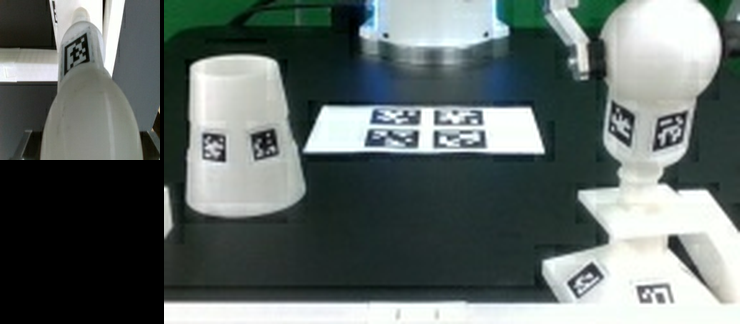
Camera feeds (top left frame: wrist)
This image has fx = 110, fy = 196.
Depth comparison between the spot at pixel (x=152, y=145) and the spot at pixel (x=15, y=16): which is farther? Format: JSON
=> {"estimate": "spot at pixel (x=15, y=16)"}
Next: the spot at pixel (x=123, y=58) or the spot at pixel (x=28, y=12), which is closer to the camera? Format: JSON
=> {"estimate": "spot at pixel (x=28, y=12)"}
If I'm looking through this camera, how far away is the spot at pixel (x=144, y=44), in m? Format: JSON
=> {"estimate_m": 0.237}
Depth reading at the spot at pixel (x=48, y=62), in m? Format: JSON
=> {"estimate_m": 0.192}
